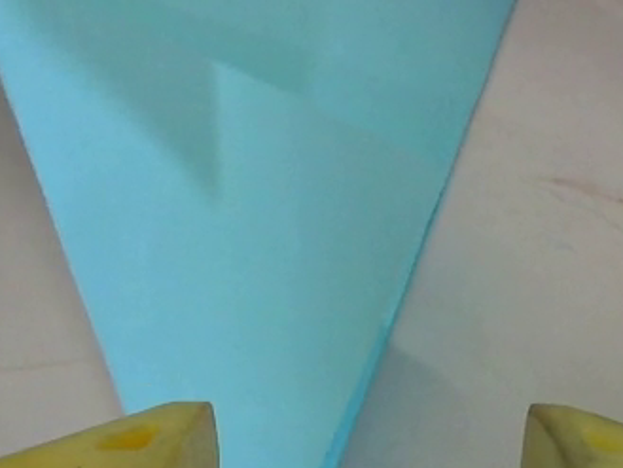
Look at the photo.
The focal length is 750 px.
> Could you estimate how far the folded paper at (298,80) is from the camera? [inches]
~6in
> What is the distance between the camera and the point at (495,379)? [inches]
~5in
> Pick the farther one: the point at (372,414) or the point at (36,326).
The point at (36,326)
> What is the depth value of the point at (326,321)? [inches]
~6in
